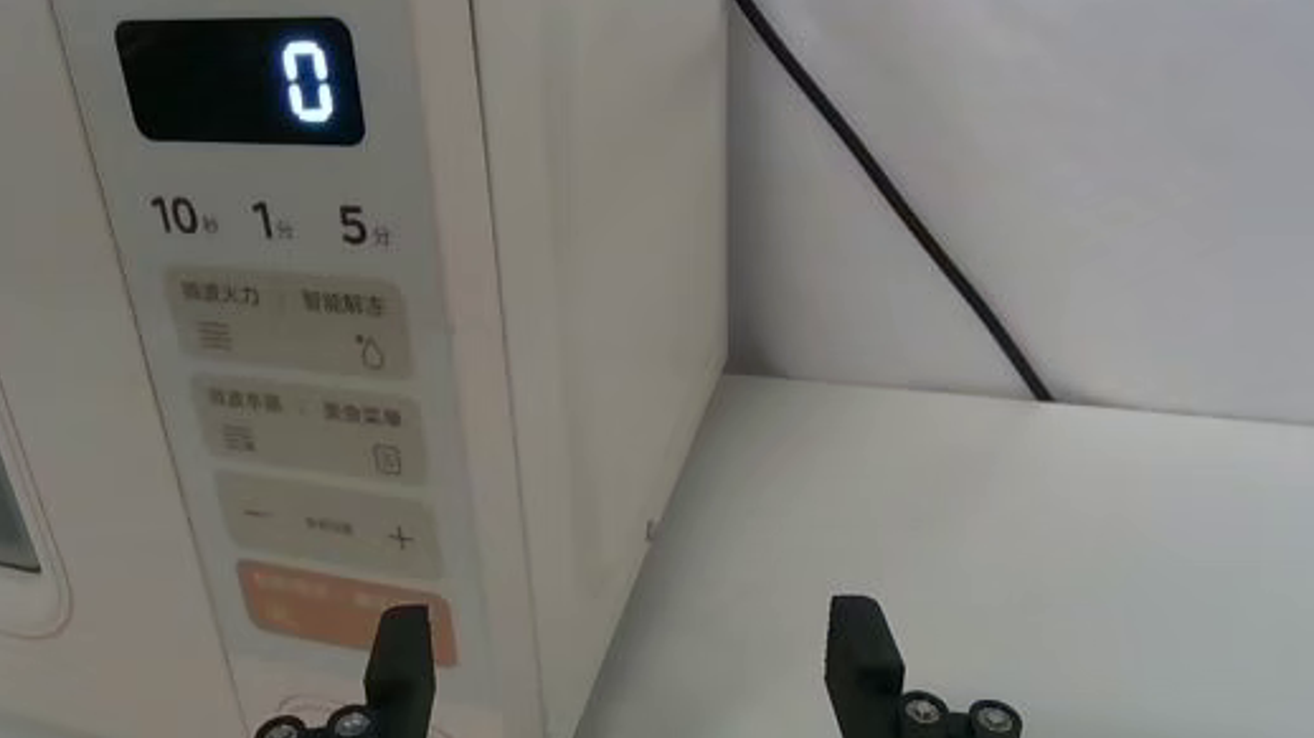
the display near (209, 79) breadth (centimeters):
2
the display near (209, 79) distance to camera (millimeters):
192
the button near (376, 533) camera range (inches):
9
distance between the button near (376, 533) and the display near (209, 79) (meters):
0.11
